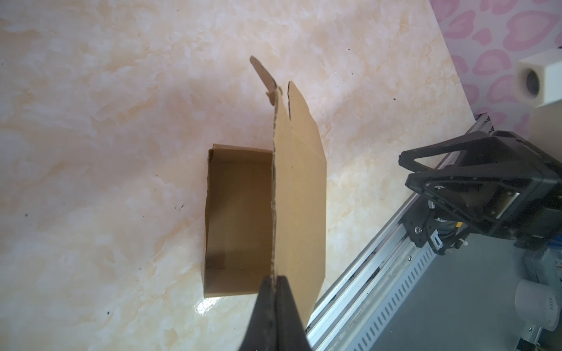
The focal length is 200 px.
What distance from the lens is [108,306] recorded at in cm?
21.9

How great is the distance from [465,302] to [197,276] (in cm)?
58.2

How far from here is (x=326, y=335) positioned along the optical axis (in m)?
0.317

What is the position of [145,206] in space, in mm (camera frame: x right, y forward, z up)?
(-156, 237, -35)

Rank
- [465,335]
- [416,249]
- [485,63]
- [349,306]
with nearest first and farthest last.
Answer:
[349,306], [416,249], [465,335], [485,63]

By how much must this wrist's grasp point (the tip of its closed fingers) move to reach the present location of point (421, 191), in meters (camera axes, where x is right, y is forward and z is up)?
(0.150, 0.105, 0.035)

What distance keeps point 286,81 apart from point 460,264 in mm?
536

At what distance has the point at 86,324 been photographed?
0.211 meters

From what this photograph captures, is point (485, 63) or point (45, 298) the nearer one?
point (45, 298)

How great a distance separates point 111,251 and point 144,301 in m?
0.066

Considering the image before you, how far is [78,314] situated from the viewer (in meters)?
0.210

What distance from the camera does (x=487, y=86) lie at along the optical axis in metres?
0.513

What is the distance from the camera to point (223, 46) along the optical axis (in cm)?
28.3

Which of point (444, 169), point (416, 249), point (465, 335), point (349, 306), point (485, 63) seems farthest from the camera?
point (485, 63)

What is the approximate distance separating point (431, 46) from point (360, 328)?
58.7 centimetres

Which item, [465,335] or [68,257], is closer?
[68,257]

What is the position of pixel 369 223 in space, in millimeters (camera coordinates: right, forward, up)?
(175, 362, -85)

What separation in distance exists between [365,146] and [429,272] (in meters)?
0.287

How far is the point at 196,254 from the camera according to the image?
254mm

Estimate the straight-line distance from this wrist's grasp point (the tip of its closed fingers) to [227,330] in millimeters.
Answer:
230

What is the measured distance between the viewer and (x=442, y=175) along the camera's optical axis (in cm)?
18.5

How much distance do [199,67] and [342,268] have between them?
365 mm

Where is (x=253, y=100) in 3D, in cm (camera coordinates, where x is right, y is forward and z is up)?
(-3.2, 29.4, 10.4)

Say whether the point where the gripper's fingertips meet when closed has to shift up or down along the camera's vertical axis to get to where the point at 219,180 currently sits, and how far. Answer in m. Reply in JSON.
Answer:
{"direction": "up", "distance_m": 0.043}

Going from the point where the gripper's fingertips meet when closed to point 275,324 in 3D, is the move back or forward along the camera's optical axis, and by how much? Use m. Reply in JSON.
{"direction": "back", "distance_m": 0.027}

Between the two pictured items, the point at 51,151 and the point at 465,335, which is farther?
the point at 465,335

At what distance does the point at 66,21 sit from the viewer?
221 millimetres
